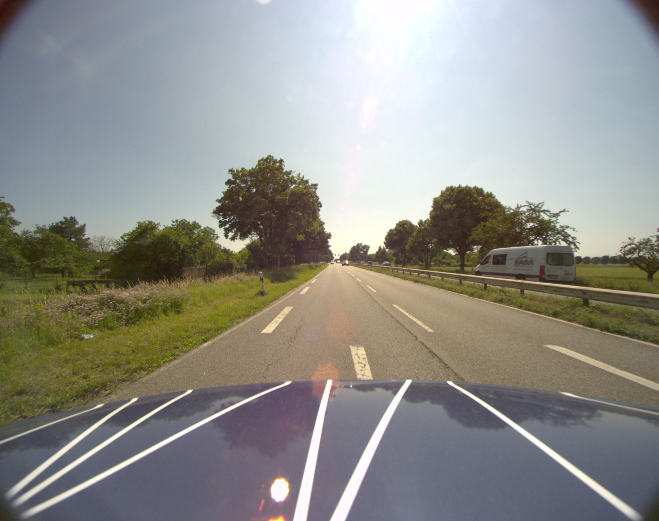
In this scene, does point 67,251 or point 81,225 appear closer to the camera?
point 67,251

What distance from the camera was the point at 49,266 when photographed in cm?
2946

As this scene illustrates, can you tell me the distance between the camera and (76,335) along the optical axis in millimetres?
4652

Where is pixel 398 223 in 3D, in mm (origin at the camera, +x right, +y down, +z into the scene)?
(22655, -12057, 76981)

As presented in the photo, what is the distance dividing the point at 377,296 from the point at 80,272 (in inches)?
1806

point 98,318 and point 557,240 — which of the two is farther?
point 557,240

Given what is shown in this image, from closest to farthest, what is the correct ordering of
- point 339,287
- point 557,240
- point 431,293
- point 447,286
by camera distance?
1. point 431,293
2. point 447,286
3. point 339,287
4. point 557,240

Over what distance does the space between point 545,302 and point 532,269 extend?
8545 millimetres

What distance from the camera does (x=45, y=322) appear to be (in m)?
4.86

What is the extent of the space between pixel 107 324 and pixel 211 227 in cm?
5547

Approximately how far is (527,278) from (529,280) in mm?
164

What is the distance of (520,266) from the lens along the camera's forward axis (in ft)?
49.7

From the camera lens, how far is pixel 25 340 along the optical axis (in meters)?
4.31

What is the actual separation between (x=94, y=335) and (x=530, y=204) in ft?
104

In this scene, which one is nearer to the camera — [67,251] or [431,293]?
[431,293]

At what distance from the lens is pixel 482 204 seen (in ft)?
109

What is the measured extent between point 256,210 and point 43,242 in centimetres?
3803

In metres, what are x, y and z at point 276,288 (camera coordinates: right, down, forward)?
(-3.24, 1.69, 14.24)

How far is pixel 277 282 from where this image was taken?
682 inches

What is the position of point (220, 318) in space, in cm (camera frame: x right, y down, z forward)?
(-329, 175, 698)

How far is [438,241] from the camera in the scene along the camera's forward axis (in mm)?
40381

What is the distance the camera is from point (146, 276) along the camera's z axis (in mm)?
17329

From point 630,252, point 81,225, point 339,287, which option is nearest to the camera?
point 339,287
